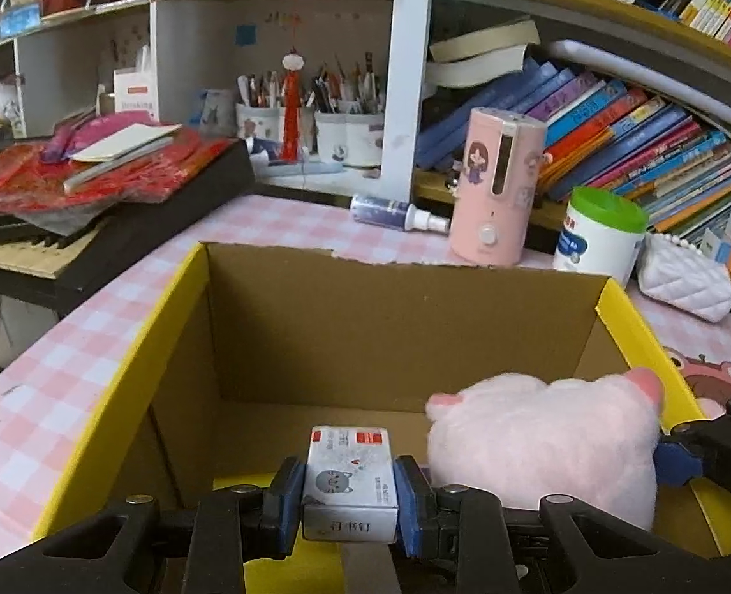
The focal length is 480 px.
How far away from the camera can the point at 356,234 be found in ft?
1.805

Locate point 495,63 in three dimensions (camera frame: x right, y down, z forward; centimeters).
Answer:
(15.7, -28.7, 51.5)

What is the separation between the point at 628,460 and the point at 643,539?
59mm

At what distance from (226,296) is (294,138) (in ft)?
1.271

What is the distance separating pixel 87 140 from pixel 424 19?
1.676 ft

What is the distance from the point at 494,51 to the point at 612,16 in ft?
0.541

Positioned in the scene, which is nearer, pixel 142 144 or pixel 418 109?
pixel 418 109

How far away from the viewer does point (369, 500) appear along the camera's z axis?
12.3 cm

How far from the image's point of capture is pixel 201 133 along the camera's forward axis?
0.639 meters

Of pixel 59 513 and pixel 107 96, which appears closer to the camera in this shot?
pixel 59 513

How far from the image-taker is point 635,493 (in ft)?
0.390

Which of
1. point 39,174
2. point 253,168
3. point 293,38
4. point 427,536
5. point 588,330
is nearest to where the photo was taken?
point 427,536

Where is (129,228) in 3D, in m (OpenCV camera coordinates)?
(-0.255, -0.081, 0.472)

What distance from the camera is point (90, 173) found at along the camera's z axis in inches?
20.18

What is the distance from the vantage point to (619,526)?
0.250 feet

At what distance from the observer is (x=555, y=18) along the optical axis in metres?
0.523

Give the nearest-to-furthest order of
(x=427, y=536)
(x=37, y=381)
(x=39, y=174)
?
(x=427, y=536) → (x=37, y=381) → (x=39, y=174)

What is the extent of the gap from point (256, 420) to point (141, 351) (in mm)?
136

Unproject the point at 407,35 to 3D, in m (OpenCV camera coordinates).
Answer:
(0.048, -0.301, 0.486)

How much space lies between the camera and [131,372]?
0.163 metres

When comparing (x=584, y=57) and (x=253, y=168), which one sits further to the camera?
(x=253, y=168)

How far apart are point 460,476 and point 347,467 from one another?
0.128 feet

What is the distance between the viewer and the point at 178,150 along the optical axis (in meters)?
0.584
